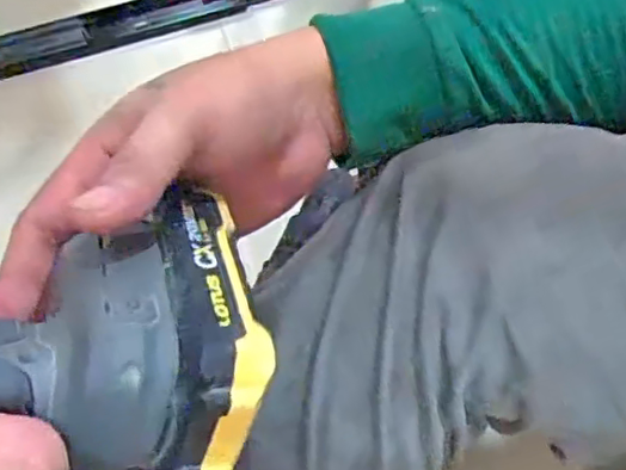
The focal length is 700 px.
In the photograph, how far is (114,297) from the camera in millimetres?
248

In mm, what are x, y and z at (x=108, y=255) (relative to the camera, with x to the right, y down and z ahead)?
(-74, 7, 265)

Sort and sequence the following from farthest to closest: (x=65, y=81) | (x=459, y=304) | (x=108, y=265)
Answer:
(x=65, y=81) > (x=459, y=304) > (x=108, y=265)

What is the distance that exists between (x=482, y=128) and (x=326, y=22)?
0.088 metres

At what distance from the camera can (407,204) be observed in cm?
31.2

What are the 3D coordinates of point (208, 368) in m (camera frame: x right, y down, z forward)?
(-0.034, 0.044, 0.238)

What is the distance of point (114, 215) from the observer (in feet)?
0.800

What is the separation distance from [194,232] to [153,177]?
34mm

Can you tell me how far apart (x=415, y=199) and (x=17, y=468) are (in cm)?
18.4

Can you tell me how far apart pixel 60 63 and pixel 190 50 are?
115 millimetres

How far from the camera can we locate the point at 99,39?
25.72 inches

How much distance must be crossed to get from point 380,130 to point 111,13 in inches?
16.91

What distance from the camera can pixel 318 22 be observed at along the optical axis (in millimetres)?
324

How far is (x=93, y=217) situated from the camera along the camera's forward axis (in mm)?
241

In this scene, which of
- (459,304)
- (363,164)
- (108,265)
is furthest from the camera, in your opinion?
(363,164)

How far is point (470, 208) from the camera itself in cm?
30.3

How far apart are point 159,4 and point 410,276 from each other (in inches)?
18.13

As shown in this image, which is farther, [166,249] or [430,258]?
[430,258]

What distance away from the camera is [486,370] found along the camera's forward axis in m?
0.300

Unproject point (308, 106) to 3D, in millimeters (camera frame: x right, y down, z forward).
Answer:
(-2, -57, 314)

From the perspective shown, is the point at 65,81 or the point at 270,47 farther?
the point at 65,81

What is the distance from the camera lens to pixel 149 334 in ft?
0.790

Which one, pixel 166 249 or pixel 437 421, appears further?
pixel 437 421
